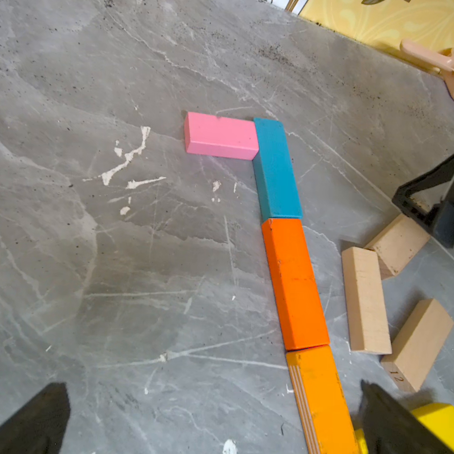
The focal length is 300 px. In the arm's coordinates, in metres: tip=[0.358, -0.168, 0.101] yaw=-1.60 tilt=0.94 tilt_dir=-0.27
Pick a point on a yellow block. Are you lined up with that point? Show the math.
Yellow block: pixel (445, 423)
Going straight down, the gripper lands at: (157, 390)
Offset right in the image ≈ 0.202 m
Offset up in the image ≈ -0.021 m
Image right, in the arm's axes = (cos(yaw), sin(yaw)) = (cos(-1.60), sin(-1.60)) = (-0.029, -1.000)
Image up, in the arm's axes = (-sin(yaw), cos(yaw)) = (1.000, -0.029)
Move = offset right · image right + offset up · image up = 0.202 · (-0.029, -1.000) + (-0.021) · (1.000, -0.029) = (-0.027, -0.201) m
Target = tip + move = (0.358, -0.168) + (-0.027, -0.201) = (0.331, -0.369) m
Distance to move = √((-0.027)² + (-0.201)²) = 0.203 m
Lined up (within 0.02 m)? 0.203 ≥ 0.02, so no
